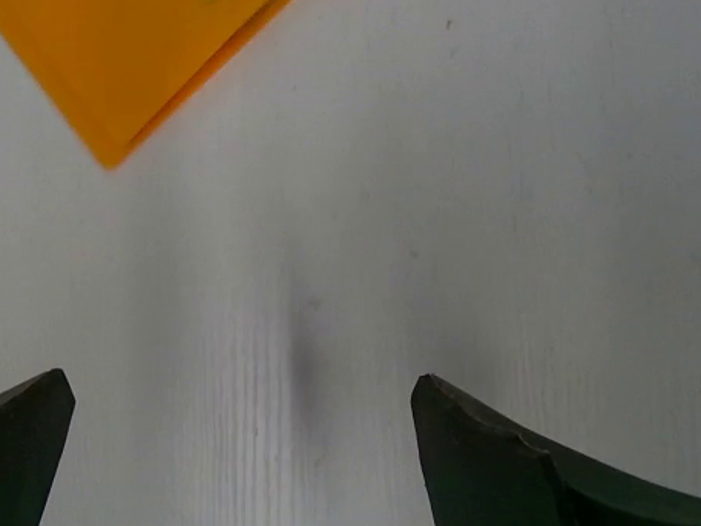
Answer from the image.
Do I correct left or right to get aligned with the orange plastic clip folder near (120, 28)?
The answer is left.
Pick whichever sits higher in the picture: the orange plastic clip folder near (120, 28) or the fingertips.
The orange plastic clip folder near (120, 28) is higher in the picture.
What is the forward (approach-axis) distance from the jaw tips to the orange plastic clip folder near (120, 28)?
The orange plastic clip folder near (120, 28): 194 millimetres.
